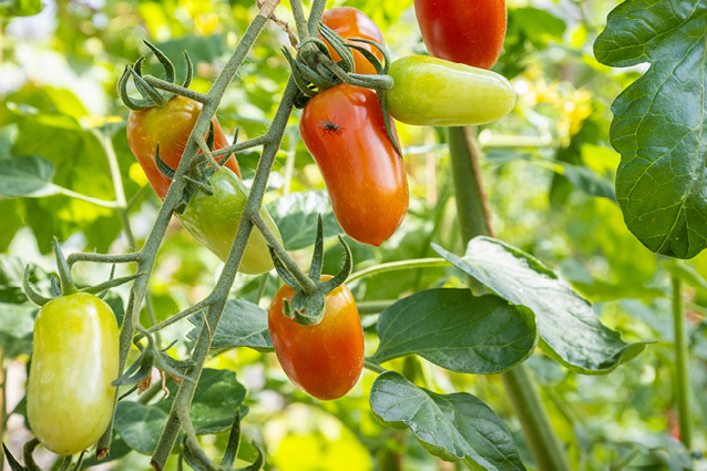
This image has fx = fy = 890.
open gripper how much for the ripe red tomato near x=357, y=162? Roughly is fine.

2 centimeters

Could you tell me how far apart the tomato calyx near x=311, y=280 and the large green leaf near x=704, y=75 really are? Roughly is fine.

14 centimeters

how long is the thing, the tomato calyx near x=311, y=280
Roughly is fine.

3 centimeters

